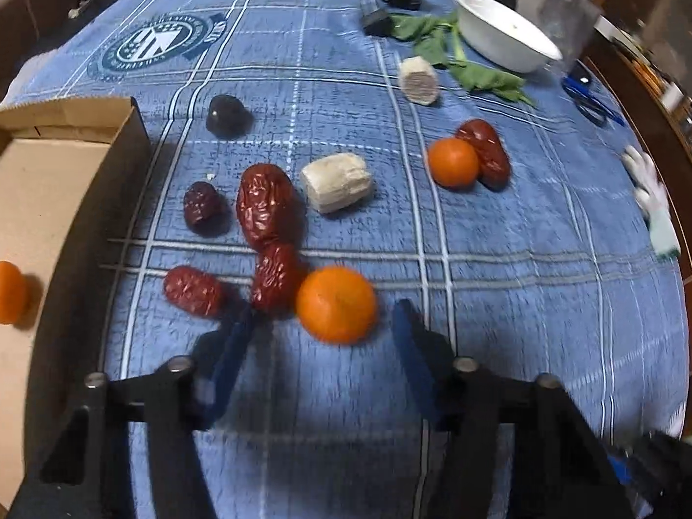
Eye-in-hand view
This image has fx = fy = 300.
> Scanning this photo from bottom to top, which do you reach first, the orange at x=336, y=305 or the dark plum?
The orange.
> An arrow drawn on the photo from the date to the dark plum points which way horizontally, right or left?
Left.
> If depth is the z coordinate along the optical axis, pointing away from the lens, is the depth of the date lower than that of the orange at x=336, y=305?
No.
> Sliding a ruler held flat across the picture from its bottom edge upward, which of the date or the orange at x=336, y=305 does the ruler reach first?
The orange.
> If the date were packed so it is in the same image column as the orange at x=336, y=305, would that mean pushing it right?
No.
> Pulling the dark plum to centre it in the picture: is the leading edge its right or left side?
Right.
